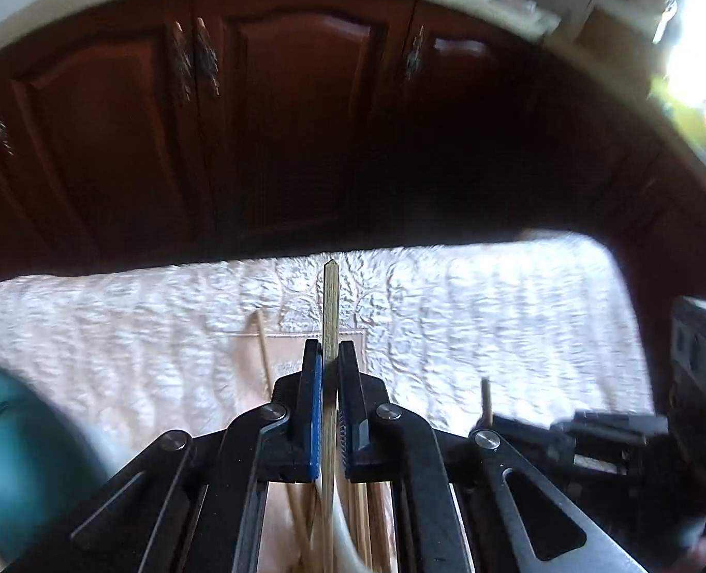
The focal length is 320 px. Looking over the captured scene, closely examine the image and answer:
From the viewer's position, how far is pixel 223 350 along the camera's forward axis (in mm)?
216

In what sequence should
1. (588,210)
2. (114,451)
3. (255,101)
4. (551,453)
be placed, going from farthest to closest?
(588,210) → (255,101) → (114,451) → (551,453)

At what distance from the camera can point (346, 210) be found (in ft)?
2.824

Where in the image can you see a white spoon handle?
[356, 563]

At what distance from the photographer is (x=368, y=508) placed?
196 mm

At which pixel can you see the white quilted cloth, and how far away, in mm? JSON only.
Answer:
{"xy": [486, 300], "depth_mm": 276}

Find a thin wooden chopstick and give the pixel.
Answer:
(331, 300)

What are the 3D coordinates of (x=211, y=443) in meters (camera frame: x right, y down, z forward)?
(-0.034, 0.040, 0.066)

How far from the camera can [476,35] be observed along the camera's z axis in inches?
20.06

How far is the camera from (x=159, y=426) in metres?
0.191

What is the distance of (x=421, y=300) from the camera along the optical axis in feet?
0.840

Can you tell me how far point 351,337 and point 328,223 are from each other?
67.3cm

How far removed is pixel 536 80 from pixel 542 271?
2.207 ft

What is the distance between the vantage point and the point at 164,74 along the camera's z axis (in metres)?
0.381

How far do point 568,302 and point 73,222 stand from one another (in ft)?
3.028

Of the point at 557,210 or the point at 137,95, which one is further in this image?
the point at 557,210

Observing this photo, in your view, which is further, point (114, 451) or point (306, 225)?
point (306, 225)

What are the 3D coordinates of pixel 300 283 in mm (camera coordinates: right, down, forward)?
(-38, -2, 231)

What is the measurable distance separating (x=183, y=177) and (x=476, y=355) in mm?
630

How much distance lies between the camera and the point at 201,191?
62.6 centimetres
